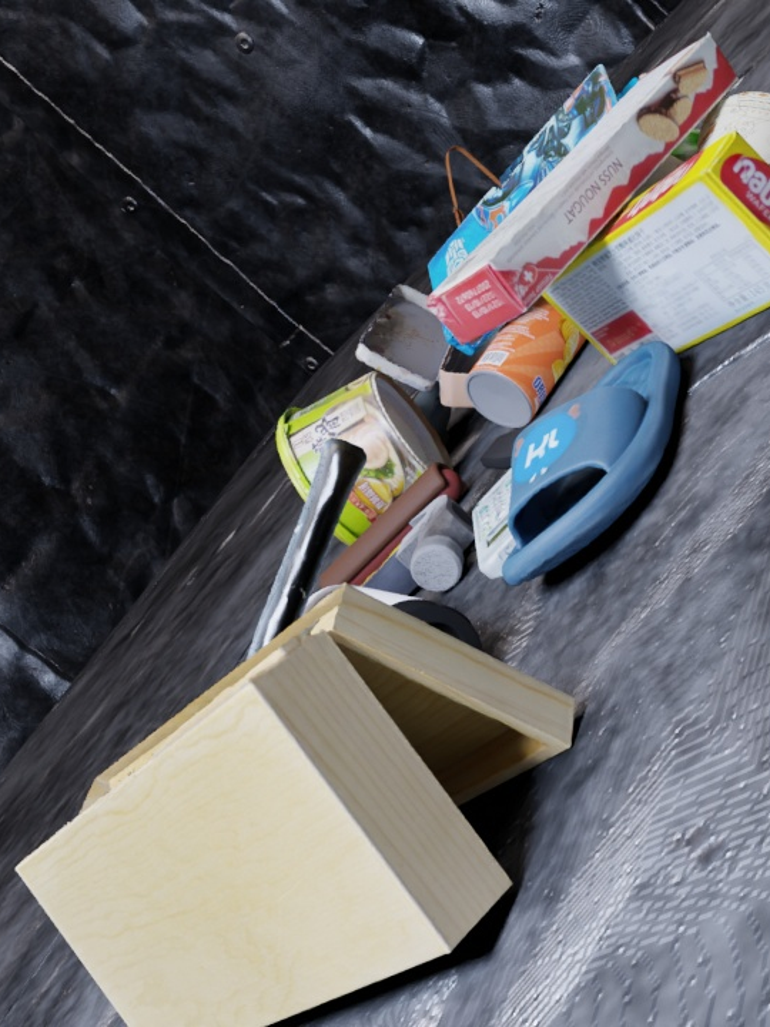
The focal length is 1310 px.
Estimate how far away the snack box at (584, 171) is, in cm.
83.9
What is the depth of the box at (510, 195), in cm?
102.6
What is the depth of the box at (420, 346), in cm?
120.3
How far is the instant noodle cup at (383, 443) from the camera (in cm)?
112.4
